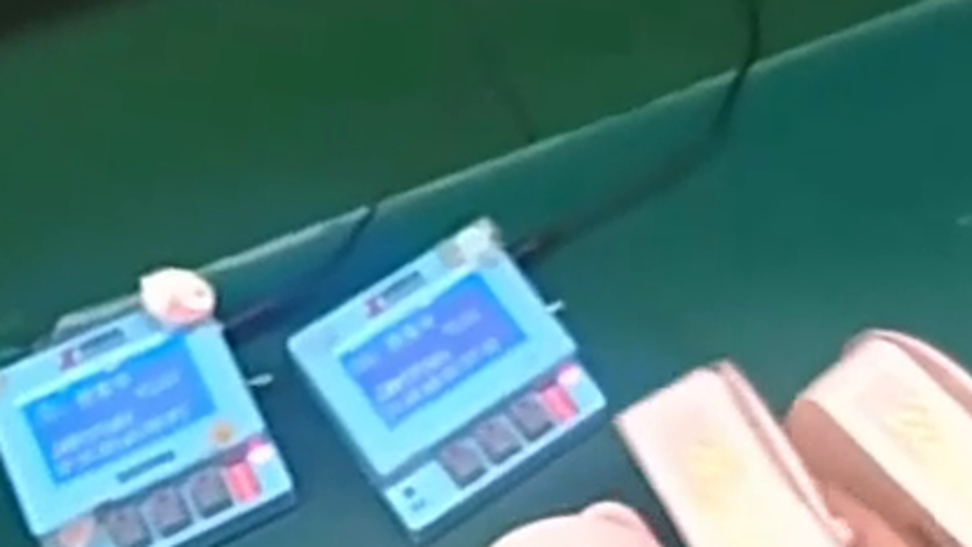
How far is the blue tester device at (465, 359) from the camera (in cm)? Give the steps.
Edges: (348, 444), (557, 306)
Actual span ≈ 10.8 cm
Span in pixels = √((557 - 348)² + (444 - 306)²) = 250 px
Focal length ≈ 1570 px
Distance from the camera = focal length × actual span / span in pixels = 1570 × 10.8 / 250 = 67.8 cm
